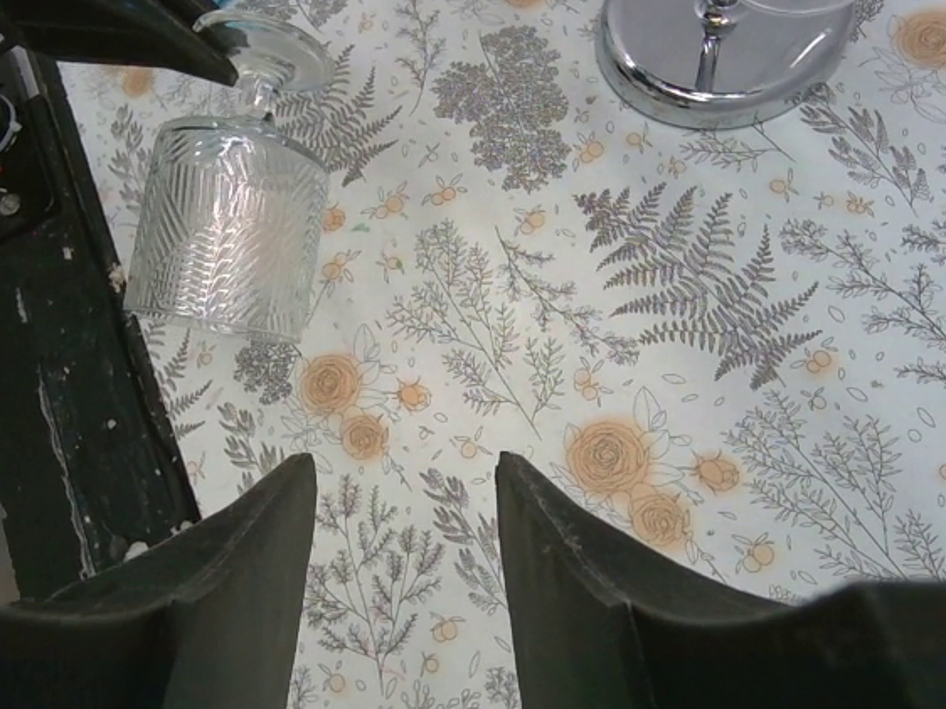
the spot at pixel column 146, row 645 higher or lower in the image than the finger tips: lower
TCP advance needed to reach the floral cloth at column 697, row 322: 18 centimeters
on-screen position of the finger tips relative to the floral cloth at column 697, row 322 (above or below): below
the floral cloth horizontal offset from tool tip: 16 centimeters right
